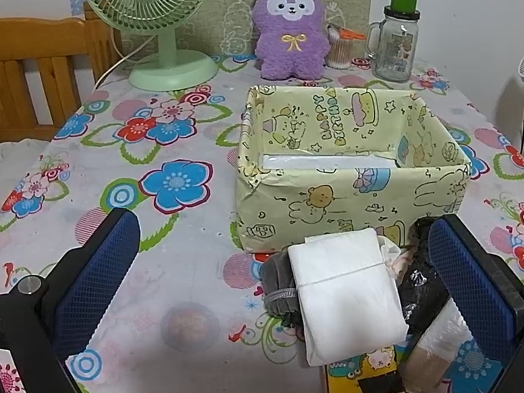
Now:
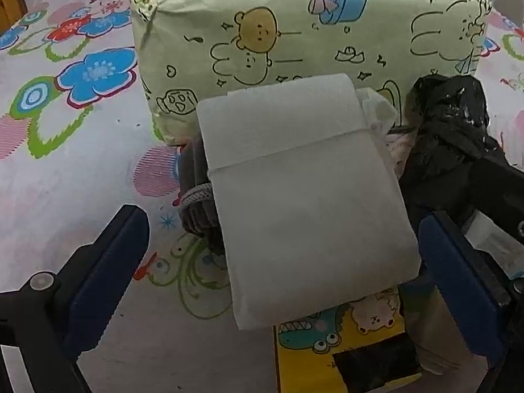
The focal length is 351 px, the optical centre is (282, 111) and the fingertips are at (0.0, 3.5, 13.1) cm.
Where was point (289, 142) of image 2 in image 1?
[342, 271]
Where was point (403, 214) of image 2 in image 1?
[399, 308]
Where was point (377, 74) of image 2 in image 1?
[391, 217]
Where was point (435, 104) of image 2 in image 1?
[425, 239]
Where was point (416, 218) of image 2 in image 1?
[407, 308]
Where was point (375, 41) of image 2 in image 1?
[391, 199]
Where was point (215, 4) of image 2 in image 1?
[297, 182]
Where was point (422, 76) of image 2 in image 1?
[420, 217]
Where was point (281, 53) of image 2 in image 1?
[332, 208]
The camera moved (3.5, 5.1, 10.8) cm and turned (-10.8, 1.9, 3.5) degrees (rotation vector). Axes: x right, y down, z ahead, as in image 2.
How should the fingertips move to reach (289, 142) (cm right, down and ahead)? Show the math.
In image 1: (342, 271)
Lens distortion: too large to triangulate
Depth by eye ≈ 12.8 cm
Right of the camera = (x - centre x) · depth / focal length = (289 - 282) · 12.8 / 351 = 0.3 cm
Down from the camera = (y - centre y) · depth / focal length = (142 - 111) · 12.8 / 351 = 1.1 cm
Offset = (right, down, depth) - fingertips = (0.3, 1.1, 12.8) - (0.0, 3.5, 13.1) = (0.3, -2.4, -0.3) cm
Between the fingers? no
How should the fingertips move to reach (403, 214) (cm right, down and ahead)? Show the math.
In image 1: (399, 308)
Lens distortion: too large to triangulate
Depth by eye ≈ 12.0 cm
Right of the camera ≈ 4.5 cm
Down from the camera ≈ 3.8 cm
Offset = (right, down, depth) - fingertips = (4.5, 3.8, 12.0) - (0.0, 3.5, 13.1) = (4.5, 0.3, -1.1) cm
Between the fingers? maybe
